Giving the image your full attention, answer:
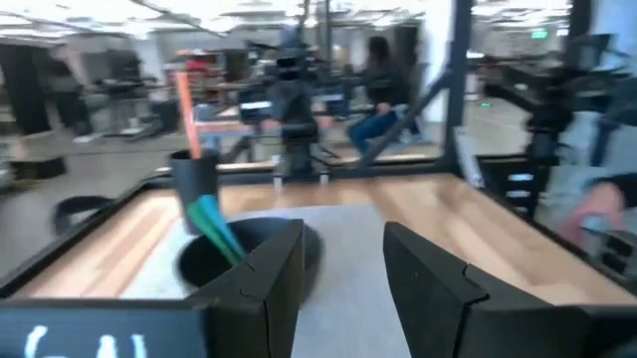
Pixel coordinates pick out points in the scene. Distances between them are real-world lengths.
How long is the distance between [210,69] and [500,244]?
4720mm

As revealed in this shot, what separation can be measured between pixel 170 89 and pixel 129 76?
563 millimetres

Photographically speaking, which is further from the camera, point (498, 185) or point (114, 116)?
point (114, 116)

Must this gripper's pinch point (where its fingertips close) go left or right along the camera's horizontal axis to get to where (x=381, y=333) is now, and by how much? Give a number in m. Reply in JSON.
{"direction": "right", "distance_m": 0.050}

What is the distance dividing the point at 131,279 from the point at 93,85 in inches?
206.25

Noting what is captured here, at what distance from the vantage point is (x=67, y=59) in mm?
4327

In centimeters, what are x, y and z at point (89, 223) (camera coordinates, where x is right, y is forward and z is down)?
(-40.3, 55.4, 7.1)

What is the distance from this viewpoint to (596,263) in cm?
40.1

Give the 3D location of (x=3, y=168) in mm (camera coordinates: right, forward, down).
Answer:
(-3474, 3492, -149)

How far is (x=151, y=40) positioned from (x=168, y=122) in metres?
1.14

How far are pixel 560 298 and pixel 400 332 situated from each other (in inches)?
7.45

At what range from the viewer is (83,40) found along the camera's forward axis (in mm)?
4294

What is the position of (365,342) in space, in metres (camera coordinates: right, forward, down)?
(0.043, 0.306, 0.153)

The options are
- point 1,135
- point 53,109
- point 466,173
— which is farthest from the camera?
point 53,109

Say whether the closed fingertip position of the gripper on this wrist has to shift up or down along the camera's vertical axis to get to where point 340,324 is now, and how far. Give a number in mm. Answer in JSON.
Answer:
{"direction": "down", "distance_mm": 127}

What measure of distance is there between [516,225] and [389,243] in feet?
1.68

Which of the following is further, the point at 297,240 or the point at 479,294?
the point at 297,240

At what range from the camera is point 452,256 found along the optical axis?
0.259ft

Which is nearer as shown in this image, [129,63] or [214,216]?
[214,216]

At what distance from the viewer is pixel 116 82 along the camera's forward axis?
4.54 metres

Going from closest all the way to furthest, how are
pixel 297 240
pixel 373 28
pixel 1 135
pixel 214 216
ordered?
pixel 297 240 → pixel 214 216 → pixel 373 28 → pixel 1 135

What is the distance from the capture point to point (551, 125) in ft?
2.55

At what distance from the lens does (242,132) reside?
1.92 meters

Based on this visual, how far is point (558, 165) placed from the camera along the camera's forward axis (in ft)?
2.64

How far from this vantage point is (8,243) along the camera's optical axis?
239.9 centimetres

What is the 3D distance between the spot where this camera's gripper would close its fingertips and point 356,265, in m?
0.33

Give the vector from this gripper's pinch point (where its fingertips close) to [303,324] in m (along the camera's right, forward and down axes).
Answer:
(-0.029, 0.222, 0.128)
